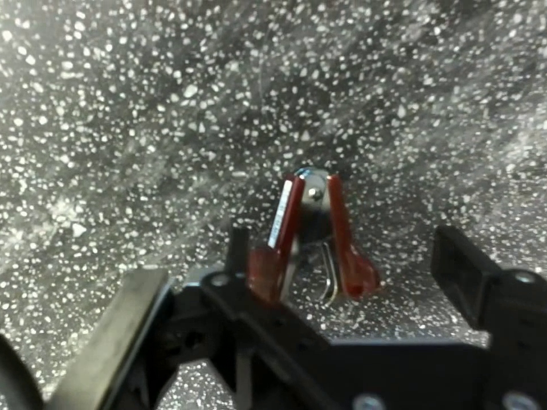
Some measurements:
Figure out the depth difference between the point at (389, 188) and the closer point at (363, 45)
Roughly 1.2 in farther from the camera.
In this picture, how far from the camera is the point at (200, 191)?
Roughly 6.7 in from the viewpoint.
What's the range from the camera to the point at (185, 29)?
Its depth is about 5.6 in.
dist the point at (272, 107) to the point at (200, 191)?
My estimate is 1.8 in.
